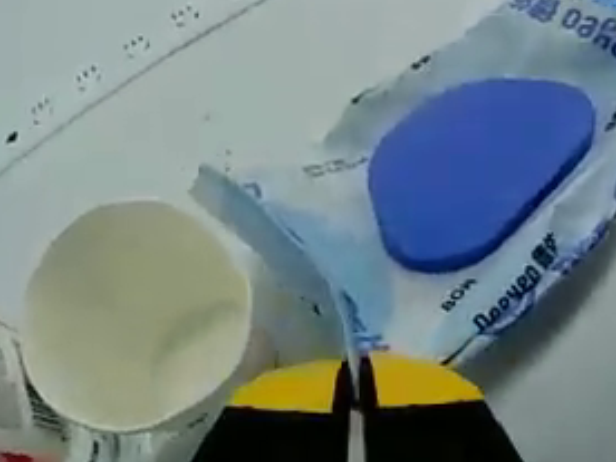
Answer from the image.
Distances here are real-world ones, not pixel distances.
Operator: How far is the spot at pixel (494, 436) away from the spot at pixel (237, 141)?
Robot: Straight line: 19.9cm.
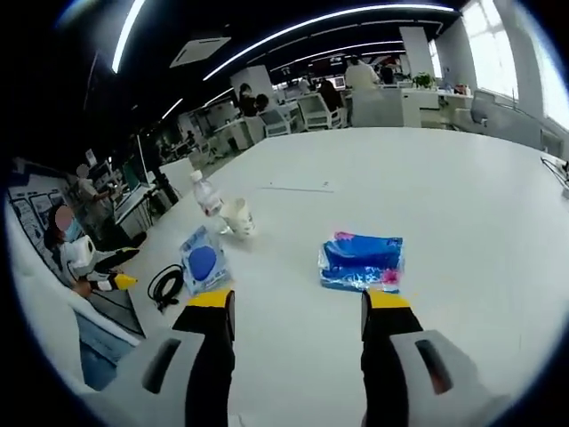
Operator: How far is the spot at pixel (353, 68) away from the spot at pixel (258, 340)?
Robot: Straight line: 292.4cm.
